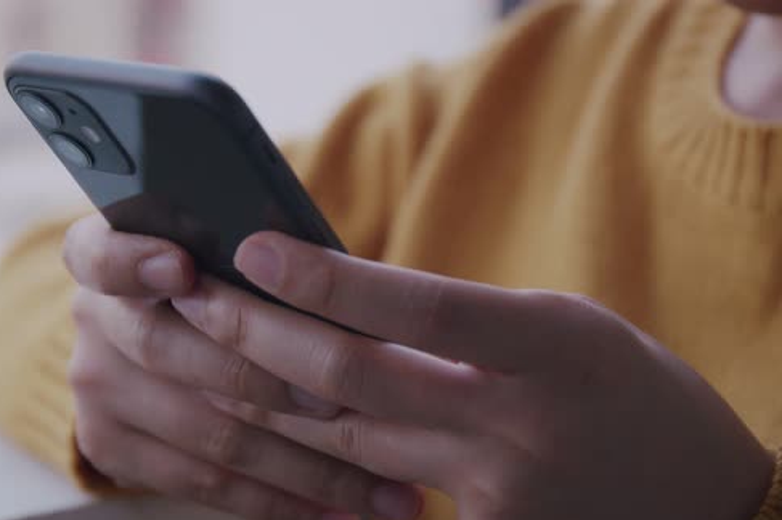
est. distance the black smartphone at pixel (166,154) to point (514,255): 234 millimeters.
farthest of the black smartphone at pixel (166,154) and point (98,430): Point (98,430).
point (514,255) depth from viewpoint: 632 millimeters.
